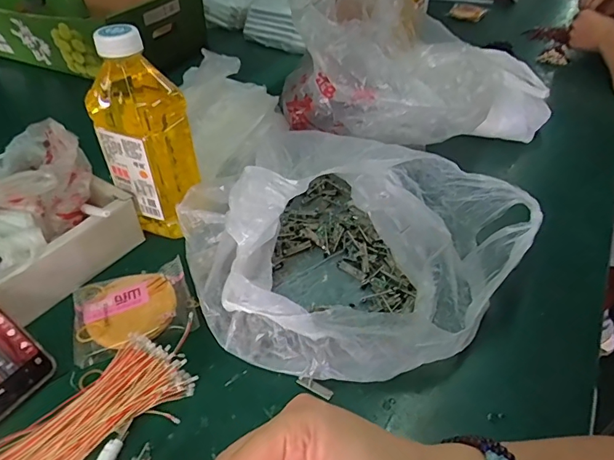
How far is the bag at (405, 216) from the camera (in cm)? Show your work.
Edge pixels: (178, 218), (543, 218)
Actual size ≈ 36.5 cm
Apparent size = 543 - 178 = 365 px
Focal length ≈ 450 px
Distance = focal length · actual size / apparent size = 450 · 36.5 / 365 = 45.0 cm
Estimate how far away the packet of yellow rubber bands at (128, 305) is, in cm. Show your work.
Edge pixels: (72, 342), (195, 302)
Actual size ≈ 12.5 cm
Apparent size = √((195 - 72)² + (342 - 302)²) = 129 px
Distance = focal length · actual size / apparent size = 450 · 12.5 / 129 = 43.6 cm
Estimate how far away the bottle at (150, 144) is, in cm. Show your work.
Edge pixels: (103, 25), (181, 236)
Actual size ≈ 23.3 cm
Apparent size = √((181 - 103)² + (236 - 25)²) = 225 px
Distance = focal length · actual size / apparent size = 450 · 23.3 / 225 = 46.6 cm
